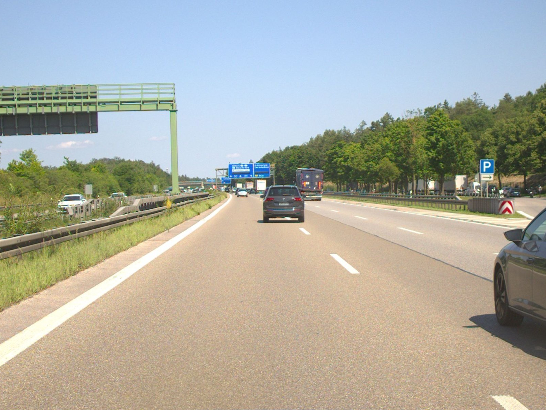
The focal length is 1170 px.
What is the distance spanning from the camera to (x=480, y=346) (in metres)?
11.8

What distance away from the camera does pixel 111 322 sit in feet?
45.2

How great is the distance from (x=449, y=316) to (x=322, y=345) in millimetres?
3152

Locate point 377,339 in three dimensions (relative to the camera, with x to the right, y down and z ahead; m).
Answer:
(1.11, 1.41, 12.41)

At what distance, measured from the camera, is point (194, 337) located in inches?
490

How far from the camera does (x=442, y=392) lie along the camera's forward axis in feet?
29.9

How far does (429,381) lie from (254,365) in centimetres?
164

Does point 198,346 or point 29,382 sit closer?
point 29,382

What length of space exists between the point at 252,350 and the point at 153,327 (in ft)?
7.43

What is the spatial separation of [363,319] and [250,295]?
140 inches

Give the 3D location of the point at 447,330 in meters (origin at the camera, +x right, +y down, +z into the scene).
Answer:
(1.94, 1.39, 13.03)

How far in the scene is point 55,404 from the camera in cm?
852

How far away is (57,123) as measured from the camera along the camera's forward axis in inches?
3144

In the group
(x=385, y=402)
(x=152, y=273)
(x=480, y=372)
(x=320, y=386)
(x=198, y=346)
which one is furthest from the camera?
(x=152, y=273)

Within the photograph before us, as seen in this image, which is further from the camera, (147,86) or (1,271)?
(147,86)

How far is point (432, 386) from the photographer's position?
30.9 ft

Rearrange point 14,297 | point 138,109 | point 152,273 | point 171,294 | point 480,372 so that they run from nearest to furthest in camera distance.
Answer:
point 480,372 → point 14,297 → point 171,294 → point 152,273 → point 138,109

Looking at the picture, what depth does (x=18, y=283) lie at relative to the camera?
15694mm

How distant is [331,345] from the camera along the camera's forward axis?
38.9 feet

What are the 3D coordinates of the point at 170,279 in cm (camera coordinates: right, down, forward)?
(-175, 127, 2002)

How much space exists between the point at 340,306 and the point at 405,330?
2624 millimetres

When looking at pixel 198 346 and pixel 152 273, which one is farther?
pixel 152 273

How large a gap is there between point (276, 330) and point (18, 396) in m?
4.64
